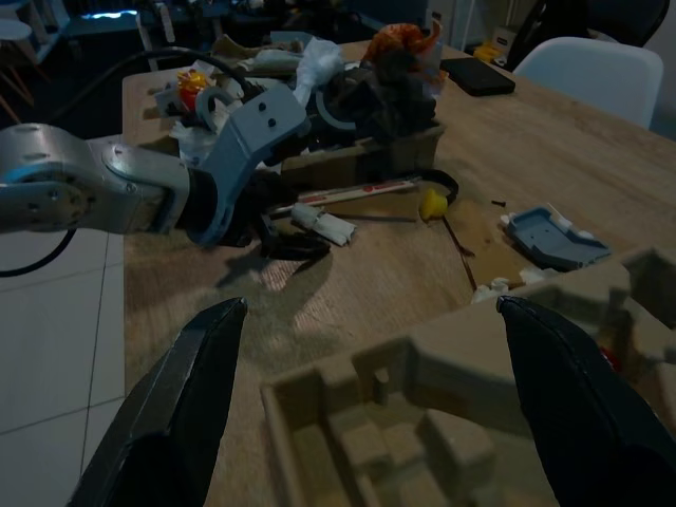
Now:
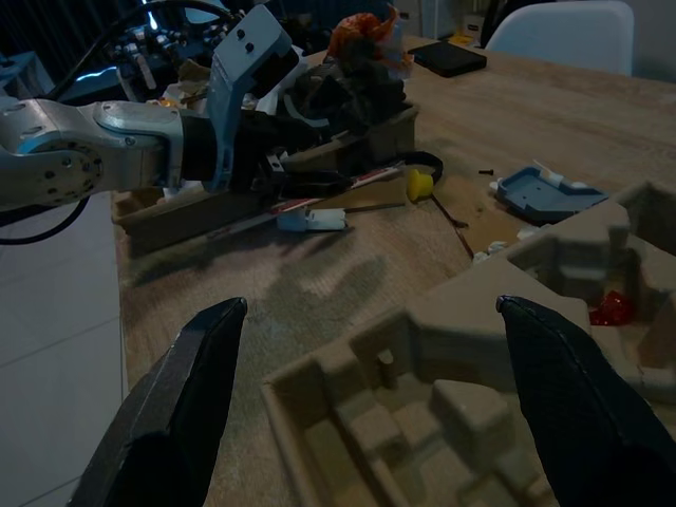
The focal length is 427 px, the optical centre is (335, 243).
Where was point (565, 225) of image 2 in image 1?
[569, 277]
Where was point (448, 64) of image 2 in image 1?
[477, 84]
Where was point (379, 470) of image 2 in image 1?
[364, 486]
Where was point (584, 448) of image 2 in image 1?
on the gripper
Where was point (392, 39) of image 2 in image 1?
[431, 55]
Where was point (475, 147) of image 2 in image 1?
[491, 175]
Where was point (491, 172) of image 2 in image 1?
[503, 204]
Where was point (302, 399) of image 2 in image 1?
[297, 403]
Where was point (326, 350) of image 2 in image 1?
[329, 362]
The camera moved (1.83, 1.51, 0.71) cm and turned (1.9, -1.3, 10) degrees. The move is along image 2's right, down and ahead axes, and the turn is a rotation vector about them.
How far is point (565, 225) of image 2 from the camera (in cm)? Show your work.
Match in image 1: (569, 277)
Lens distortion: small
Without the rotation = (569, 277) rotated by (-1.9, 1.3, -10) degrees = (586, 249)
Parallax in y = 249 − 225 = 24 px
Pixels from centre = 249 − 243 = 6 px
Depth = (focal length × move down − pixels from centre × move ahead) / parallax = (427 × 1.51 − 6 × 0.71) / 24 = (644.77 − 4.26) / 24 = 640.51 / 24 = 26.7 cm
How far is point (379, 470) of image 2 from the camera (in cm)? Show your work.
Match in image 1: (364, 486)
Lens distortion: small
Without the rotation = (364, 486) rotated by (-1.9, 1.3, -10) degrees = (418, 496)
Parallax in x = 418 − 379 = 39 px
Pixels from centre = 418 − 335 = 83 px
Depth = (focal length × move right − pixels from centre × move ahead) / parallax = (427 × 1.83 − 83 × 0.71) / 39 = (781.41 − 58.93) / 39 = 722.48 / 39 = 18.5 cm
